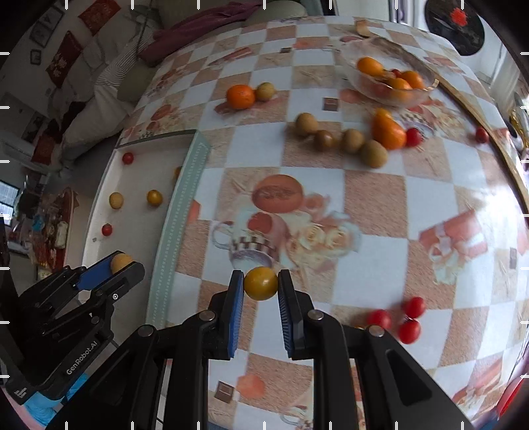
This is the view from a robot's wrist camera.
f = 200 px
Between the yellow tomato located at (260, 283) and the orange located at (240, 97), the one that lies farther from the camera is the orange.
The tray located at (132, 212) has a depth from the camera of 26 centimetres.
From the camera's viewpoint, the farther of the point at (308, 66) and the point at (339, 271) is the point at (308, 66).
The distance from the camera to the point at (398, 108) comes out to 17 centimetres.
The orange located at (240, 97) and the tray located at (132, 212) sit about 22 centimetres from each other.
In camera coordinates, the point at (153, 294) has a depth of 18 centimetres.
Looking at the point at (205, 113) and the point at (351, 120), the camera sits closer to the point at (351, 120).
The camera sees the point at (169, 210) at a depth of 19 centimetres.
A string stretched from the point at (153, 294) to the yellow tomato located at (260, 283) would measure 13 centimetres.
